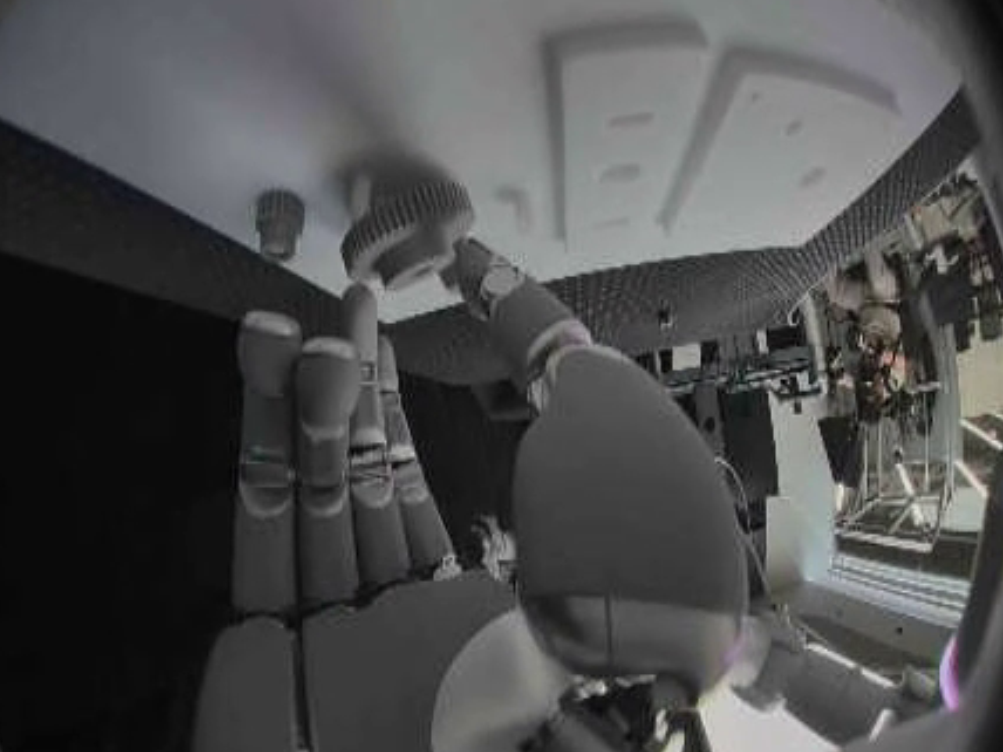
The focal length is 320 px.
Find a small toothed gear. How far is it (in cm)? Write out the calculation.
Position in the image: (277, 212)
Endpoints: (280, 190), (280, 261)
Span in pixels = 261 - 190 = 71 px
Actual span ≈ 2.6 cm
Depth = focal length · actual span / span in pixels = 320 · 2.6 / 71 = 11.7 cm
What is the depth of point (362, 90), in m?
0.081
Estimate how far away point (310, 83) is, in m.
0.074
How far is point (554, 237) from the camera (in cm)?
17.9
